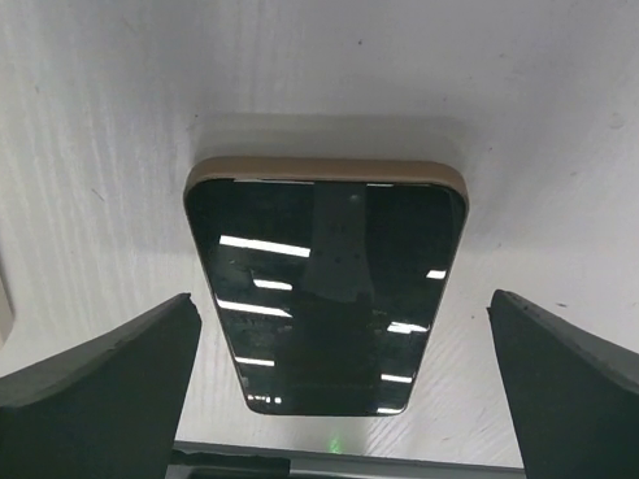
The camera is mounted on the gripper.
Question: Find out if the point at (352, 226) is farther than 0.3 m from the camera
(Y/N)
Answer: N

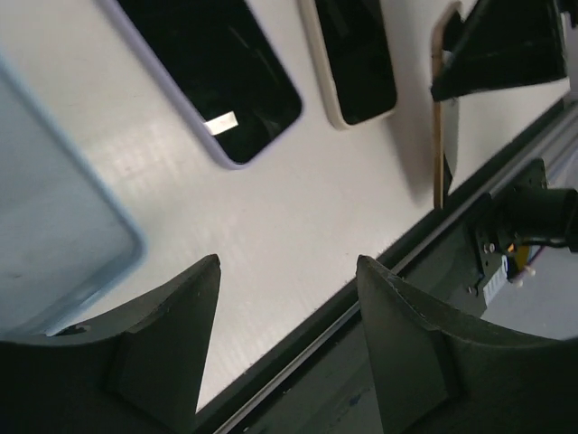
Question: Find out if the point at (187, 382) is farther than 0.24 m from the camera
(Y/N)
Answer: N

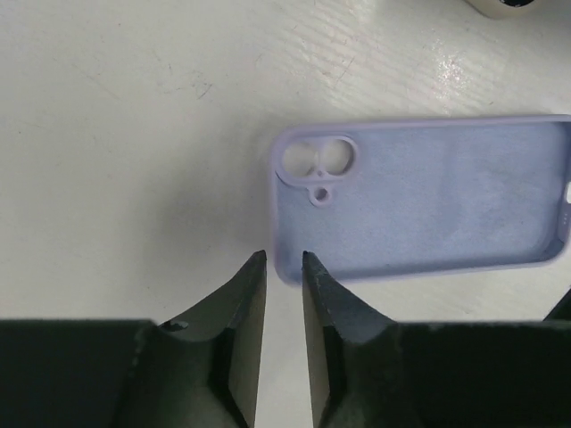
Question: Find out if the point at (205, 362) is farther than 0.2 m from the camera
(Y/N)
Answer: N

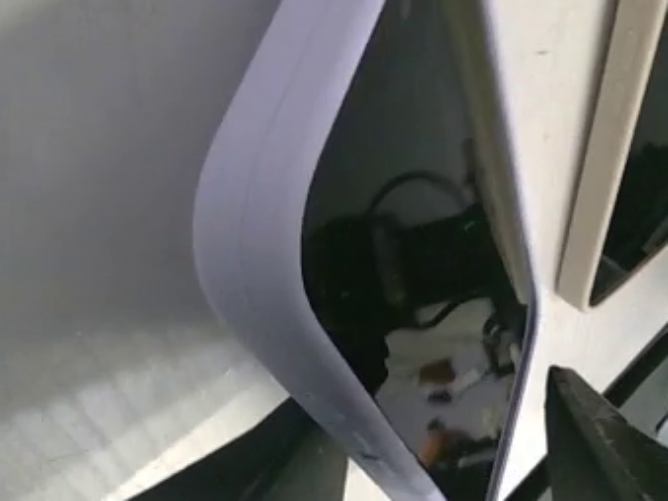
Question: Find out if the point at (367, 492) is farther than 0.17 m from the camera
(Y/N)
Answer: Y

